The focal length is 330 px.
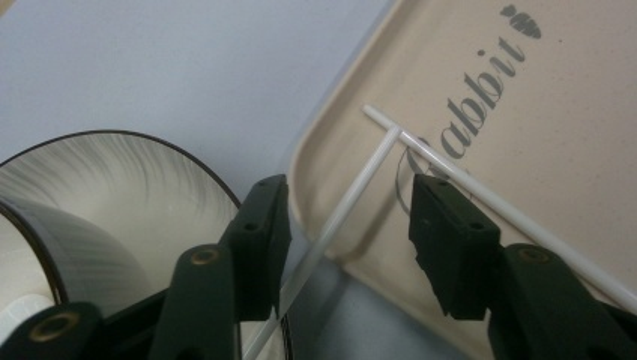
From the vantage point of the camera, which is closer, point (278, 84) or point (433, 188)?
point (433, 188)

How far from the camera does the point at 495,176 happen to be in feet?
0.408

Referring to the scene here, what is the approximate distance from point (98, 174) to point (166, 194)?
0.034 metres

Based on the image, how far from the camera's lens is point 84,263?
0.080 metres

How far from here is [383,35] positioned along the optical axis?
0.139 metres

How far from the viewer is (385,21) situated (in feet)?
0.458

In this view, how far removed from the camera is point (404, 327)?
0.393 feet

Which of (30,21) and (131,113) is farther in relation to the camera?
(30,21)

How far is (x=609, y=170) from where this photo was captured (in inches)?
4.61

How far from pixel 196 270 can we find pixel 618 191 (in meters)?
0.141

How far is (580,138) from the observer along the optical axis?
0.121 metres

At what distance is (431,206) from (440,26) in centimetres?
10.0

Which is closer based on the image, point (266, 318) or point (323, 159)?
point (266, 318)

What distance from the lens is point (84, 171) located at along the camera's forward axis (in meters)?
0.145

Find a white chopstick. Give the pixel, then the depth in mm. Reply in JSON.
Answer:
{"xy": [341, 210], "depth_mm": 131}

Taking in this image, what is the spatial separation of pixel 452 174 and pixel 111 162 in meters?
0.144

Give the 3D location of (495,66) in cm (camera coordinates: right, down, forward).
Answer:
(7.3, -4.7, 13.5)

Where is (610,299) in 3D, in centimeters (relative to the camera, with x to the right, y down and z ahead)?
(9.8, 4.0, 10.9)
